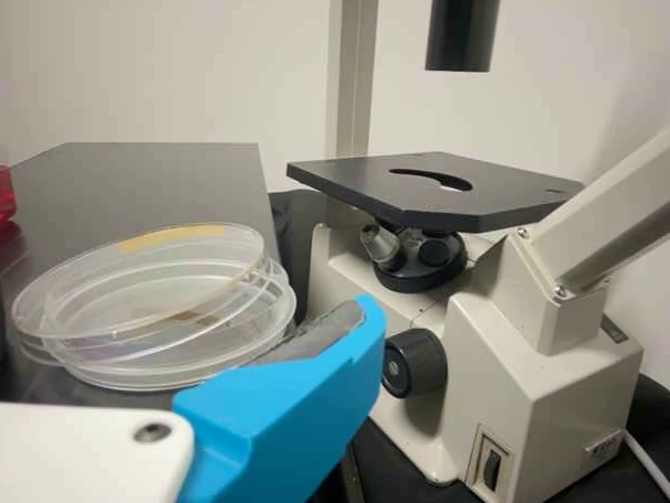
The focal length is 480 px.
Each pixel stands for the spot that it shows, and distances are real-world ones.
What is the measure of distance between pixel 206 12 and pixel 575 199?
0.915 metres

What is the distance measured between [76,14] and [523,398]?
105.5cm

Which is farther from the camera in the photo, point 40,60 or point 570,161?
point 40,60

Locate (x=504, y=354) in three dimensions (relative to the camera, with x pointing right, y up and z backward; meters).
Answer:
(0.099, -0.060, -0.283)

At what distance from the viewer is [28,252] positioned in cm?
27.2

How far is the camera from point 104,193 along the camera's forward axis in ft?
1.285

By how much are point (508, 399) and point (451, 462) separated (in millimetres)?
74

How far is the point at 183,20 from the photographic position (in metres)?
0.965

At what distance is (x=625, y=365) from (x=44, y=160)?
55.7cm

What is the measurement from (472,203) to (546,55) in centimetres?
46.9

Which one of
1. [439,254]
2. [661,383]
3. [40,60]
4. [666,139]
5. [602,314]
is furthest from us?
[40,60]

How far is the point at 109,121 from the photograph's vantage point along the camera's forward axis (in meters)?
1.022

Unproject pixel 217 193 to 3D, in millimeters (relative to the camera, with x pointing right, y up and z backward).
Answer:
(-99, 49, -403)

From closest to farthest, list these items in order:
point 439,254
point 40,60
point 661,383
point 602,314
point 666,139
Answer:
point 666,139
point 602,314
point 439,254
point 661,383
point 40,60

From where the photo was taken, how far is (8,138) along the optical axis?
3.342 ft

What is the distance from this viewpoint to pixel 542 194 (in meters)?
0.328

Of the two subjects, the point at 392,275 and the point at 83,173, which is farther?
the point at 83,173

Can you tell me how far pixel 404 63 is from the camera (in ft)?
3.152

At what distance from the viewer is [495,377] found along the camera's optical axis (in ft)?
0.931

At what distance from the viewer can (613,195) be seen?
0.244 metres

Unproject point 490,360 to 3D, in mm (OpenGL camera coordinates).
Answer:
(92, -64, -285)

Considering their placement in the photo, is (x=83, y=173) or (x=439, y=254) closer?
(x=439, y=254)

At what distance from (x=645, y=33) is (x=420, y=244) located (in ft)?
1.241
